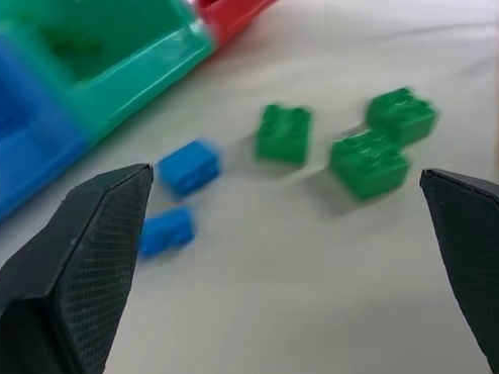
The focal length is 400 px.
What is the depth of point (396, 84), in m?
0.302
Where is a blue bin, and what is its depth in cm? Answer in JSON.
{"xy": [7, 138], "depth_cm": 18.4}
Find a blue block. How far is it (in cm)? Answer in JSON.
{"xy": [189, 168], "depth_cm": 21.7}
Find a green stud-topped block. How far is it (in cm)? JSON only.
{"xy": [283, 132], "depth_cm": 23.6}
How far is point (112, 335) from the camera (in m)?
0.075
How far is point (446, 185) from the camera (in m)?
0.091
